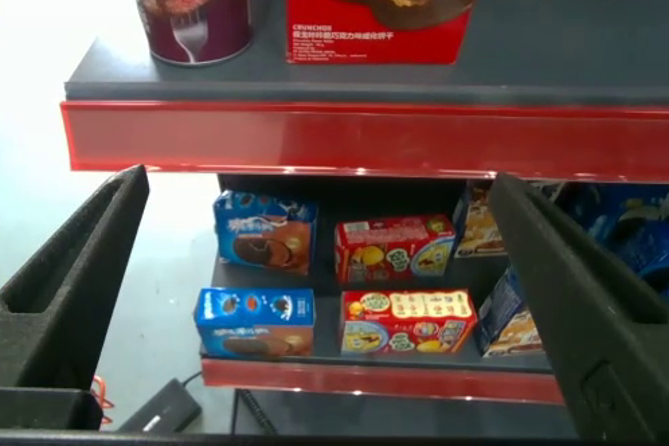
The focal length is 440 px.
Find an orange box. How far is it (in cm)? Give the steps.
Pixel: (395, 320)
Opposite edges: (341, 321), (476, 321)
Apparent span = 476 − 341 = 135 px
Actual span ≈ 15.1 cm
Distance from the camera = focal length × actual span ÷ apparent span = 440 × 15.1 ÷ 135 = 49.2 cm
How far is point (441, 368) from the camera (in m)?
0.532
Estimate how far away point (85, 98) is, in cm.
24.9
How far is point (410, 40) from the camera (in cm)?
23.7
